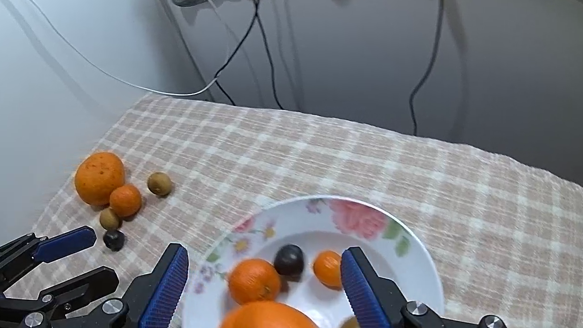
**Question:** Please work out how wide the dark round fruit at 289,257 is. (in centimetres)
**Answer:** 2.3 cm.

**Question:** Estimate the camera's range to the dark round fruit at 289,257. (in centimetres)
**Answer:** 20.6 cm.

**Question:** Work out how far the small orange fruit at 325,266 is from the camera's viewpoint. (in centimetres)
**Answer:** 19.3 cm.

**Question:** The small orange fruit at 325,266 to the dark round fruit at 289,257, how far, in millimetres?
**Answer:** 28 mm.

